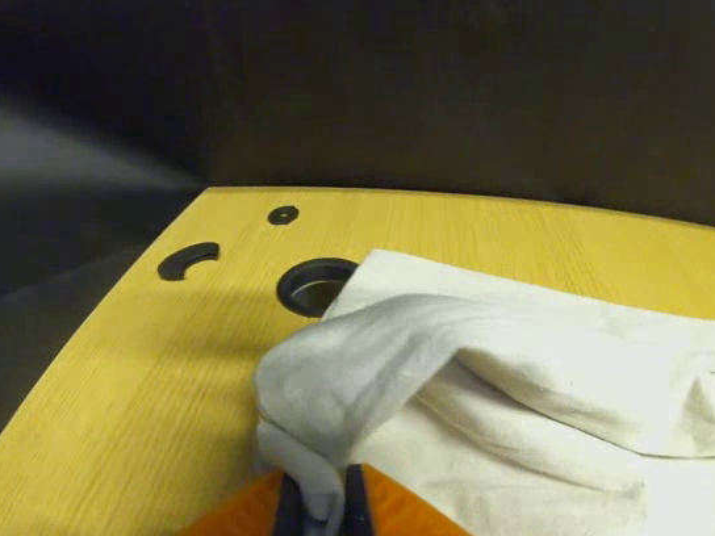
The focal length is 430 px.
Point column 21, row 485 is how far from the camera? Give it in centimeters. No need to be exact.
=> Its depth is about 12 centimeters.
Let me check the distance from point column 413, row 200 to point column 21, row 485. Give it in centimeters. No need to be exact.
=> They're about 34 centimeters apart.
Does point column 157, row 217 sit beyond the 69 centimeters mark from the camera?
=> no
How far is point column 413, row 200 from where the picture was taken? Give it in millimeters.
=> Around 335 millimeters.
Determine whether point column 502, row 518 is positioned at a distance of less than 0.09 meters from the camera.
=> no
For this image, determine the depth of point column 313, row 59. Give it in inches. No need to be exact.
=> 10 inches from the camera.
